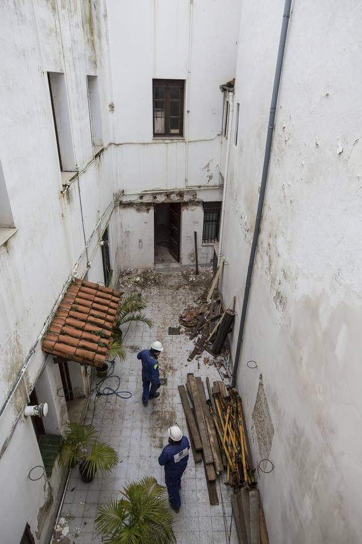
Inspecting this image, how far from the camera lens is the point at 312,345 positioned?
3650 millimetres

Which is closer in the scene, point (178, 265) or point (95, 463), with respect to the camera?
point (95, 463)

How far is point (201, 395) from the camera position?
292 inches

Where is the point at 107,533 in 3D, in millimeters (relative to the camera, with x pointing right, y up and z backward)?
(-978, -3482, -4527)

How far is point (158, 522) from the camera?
15.0 feet

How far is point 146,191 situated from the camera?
1150cm

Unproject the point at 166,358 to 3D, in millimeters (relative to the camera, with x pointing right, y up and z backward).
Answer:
(-381, -2233, -8750)

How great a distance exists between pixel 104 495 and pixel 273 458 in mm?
2956

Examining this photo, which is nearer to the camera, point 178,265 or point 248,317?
point 248,317

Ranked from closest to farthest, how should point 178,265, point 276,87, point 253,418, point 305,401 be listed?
1. point 305,401
2. point 276,87
3. point 253,418
4. point 178,265

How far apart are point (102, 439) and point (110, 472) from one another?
713 mm

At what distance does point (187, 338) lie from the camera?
31.1 feet

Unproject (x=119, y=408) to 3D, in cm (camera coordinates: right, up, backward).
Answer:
(-133, -294, -732)

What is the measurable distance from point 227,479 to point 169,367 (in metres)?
3.00

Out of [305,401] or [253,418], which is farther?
[253,418]

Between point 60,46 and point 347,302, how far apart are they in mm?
5612

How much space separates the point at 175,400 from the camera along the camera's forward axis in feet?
24.7

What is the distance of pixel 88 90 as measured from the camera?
8.45 meters

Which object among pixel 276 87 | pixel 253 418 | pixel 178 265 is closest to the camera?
pixel 276 87

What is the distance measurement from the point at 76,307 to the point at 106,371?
2.99 metres

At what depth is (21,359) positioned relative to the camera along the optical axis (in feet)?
13.4

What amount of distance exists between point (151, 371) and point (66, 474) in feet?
7.50

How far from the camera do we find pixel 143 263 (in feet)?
41.8
